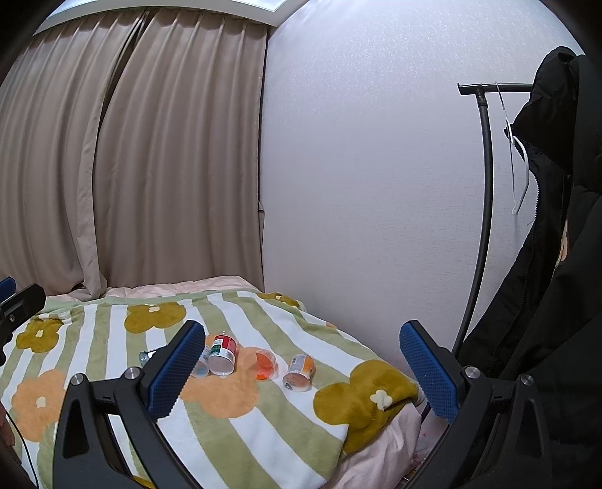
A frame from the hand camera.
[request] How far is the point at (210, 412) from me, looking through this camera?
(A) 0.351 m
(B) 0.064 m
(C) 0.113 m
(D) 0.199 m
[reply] A
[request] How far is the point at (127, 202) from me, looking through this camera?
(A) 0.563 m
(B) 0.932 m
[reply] B
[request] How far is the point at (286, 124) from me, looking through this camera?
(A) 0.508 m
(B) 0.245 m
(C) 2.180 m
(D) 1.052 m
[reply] D
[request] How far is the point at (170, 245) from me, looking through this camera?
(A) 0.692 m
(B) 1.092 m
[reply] B
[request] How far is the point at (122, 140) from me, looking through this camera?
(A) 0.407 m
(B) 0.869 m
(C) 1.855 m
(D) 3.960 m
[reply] B
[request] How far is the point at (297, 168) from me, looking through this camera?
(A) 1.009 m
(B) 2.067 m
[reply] A
